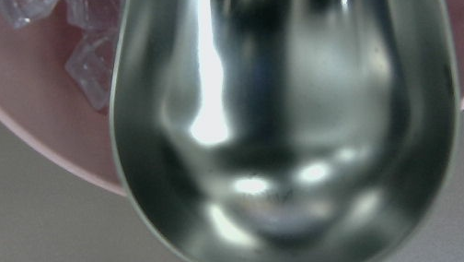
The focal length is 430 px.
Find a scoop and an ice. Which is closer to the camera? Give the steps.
Scoop: pixel (284, 104), depth ≈ 14.6 cm
Ice: pixel (90, 63), depth ≈ 17.2 cm
Comparison: 14.6 < 17.2
Answer: scoop
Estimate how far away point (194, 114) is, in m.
0.144
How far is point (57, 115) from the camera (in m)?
0.160
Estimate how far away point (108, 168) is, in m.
0.154
